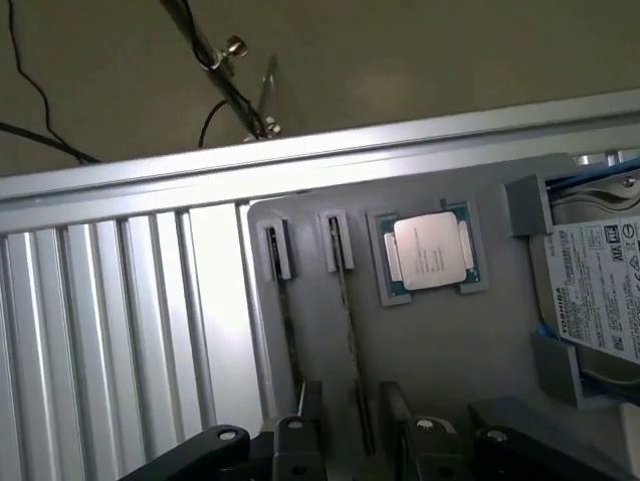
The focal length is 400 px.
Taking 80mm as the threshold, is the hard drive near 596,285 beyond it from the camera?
yes

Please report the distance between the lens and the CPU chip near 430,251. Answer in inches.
9.1

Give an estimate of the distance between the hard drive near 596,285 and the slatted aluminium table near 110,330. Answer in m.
0.277

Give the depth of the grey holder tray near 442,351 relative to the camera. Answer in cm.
24.1

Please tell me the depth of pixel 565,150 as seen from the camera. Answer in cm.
25.3

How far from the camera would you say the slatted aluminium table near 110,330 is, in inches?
10.0

